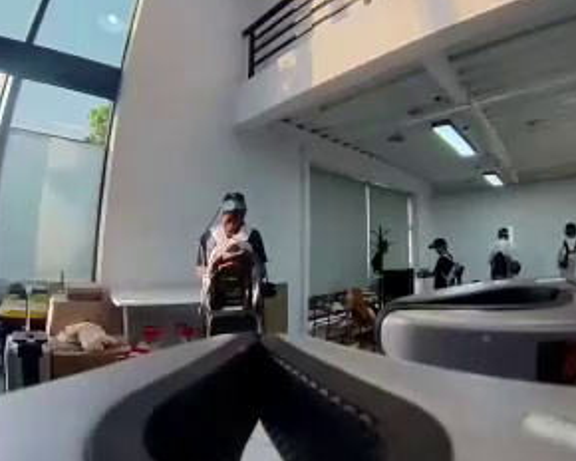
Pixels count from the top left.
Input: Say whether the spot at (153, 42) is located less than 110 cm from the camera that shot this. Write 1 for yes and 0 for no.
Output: 0
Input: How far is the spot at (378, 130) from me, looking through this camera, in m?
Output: It's 3.351 m away.
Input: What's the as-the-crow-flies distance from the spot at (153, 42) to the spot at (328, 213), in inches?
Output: Roughly 112.6 in.
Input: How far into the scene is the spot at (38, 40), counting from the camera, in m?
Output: It's about 1.706 m away.
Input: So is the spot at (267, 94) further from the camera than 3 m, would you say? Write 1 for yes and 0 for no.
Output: 0
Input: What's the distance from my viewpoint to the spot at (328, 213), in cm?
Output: Close to 393.8 cm.
